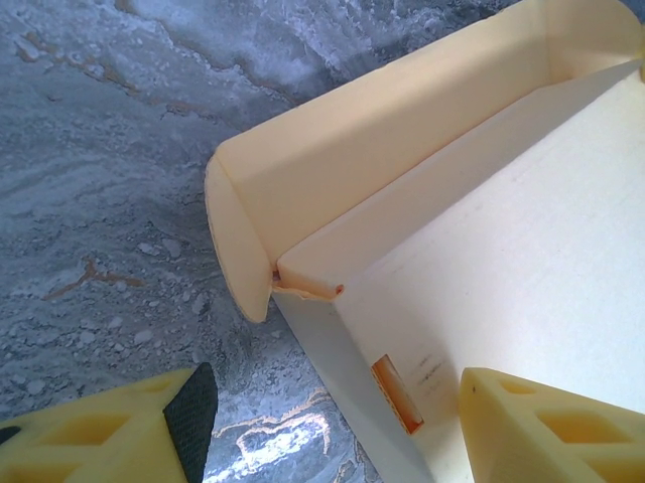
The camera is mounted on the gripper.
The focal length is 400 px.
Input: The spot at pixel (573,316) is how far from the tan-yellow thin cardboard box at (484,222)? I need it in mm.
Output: 38
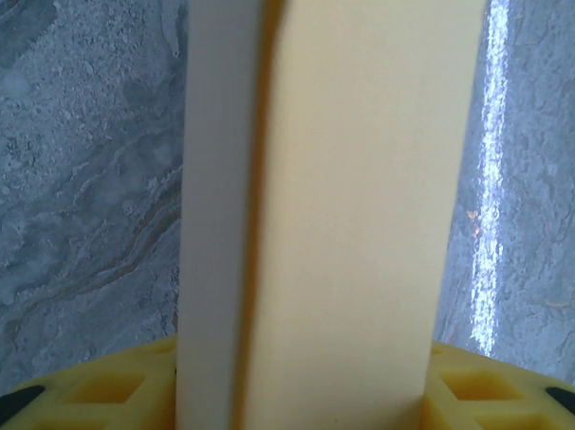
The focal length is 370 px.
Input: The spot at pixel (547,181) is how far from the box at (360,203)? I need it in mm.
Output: 150
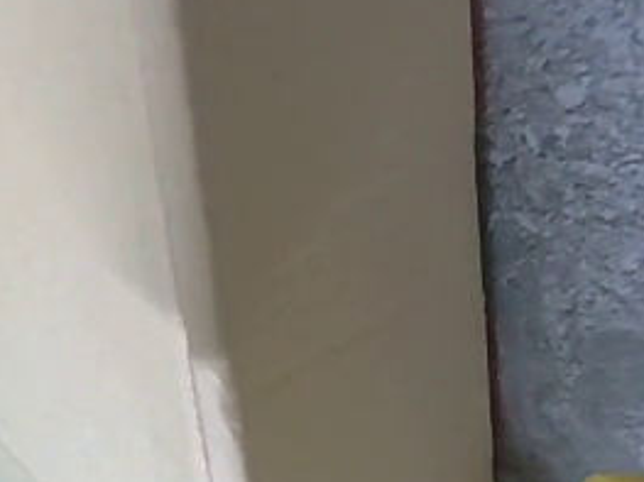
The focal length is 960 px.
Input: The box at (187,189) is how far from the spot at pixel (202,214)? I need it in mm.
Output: 3
